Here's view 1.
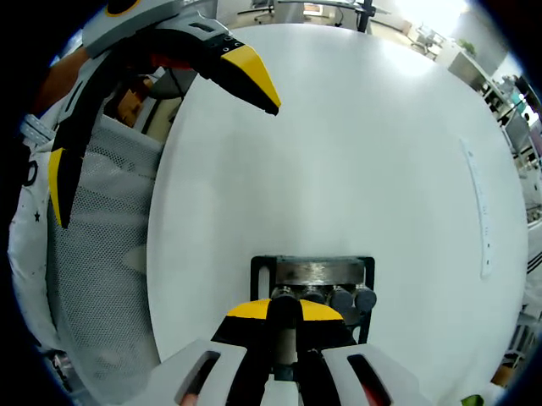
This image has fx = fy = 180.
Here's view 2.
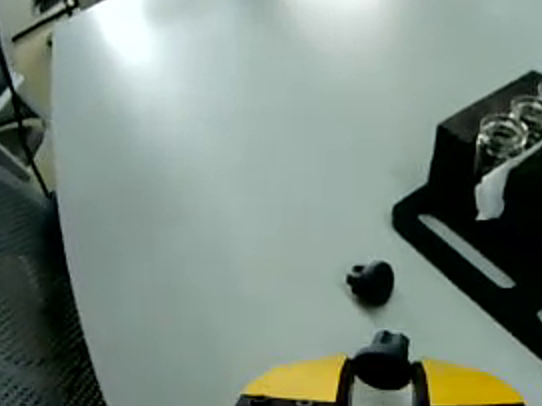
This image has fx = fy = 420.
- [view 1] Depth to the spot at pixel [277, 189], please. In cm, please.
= 20.3
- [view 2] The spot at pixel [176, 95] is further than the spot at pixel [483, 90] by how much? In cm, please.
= 7.4
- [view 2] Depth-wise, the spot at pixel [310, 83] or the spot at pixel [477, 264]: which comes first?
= spot at pixel [477, 264]
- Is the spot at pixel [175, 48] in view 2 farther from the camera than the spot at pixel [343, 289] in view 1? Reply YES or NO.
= YES
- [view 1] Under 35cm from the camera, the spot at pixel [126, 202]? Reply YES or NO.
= YES
